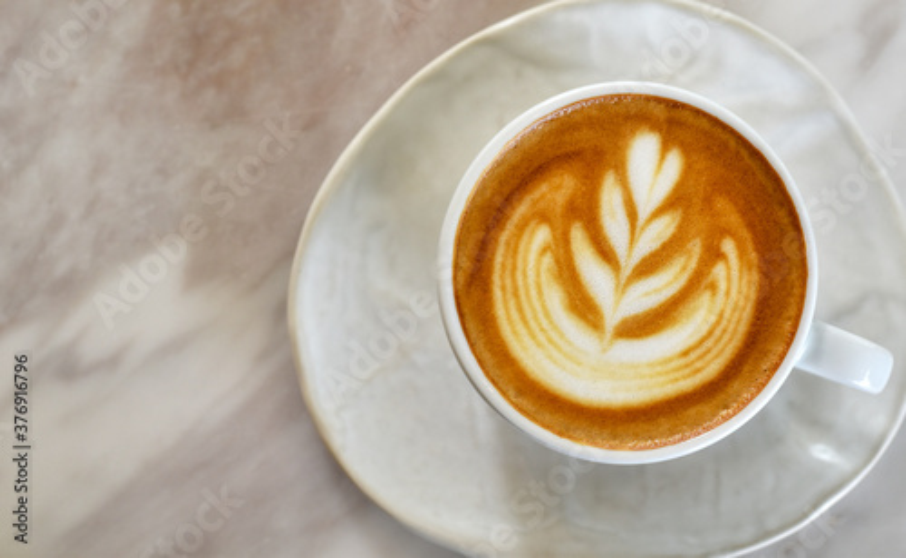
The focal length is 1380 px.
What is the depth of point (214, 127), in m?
0.424
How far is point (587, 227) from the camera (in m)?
0.361
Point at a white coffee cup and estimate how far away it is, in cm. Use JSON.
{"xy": [801, 350], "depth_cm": 35.4}
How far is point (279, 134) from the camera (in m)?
0.423
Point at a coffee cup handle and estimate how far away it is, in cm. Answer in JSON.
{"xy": [845, 359], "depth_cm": 35.3}
